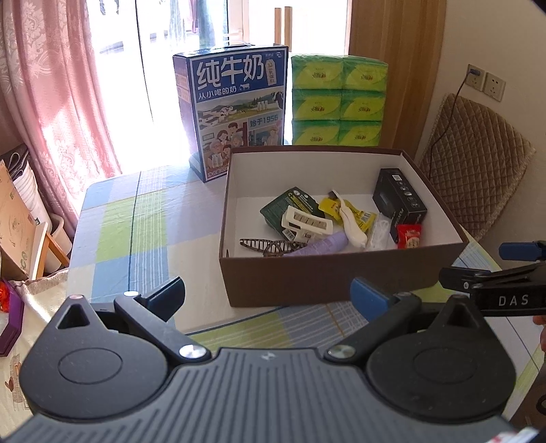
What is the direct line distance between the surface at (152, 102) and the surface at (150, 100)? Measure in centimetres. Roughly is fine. 2
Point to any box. (341, 279)
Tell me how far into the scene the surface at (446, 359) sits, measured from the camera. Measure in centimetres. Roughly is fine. 5
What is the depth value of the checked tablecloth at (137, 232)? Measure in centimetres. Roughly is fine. 44
